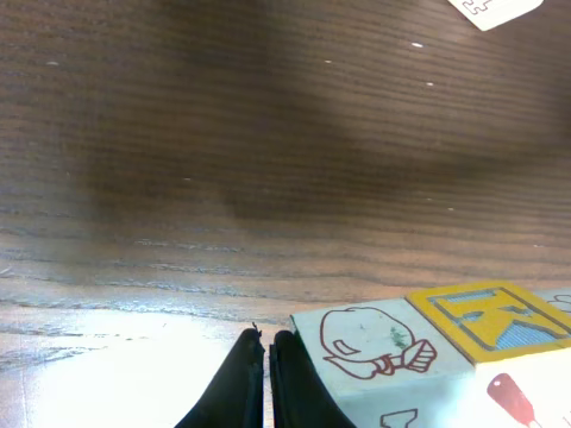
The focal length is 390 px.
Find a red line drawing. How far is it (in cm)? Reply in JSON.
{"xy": [359, 358], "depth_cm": 8.4}
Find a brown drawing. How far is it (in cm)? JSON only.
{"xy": [506, 392], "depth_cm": 8.4}
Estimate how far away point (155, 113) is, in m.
0.14
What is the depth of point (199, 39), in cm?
14.1
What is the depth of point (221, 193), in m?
0.15
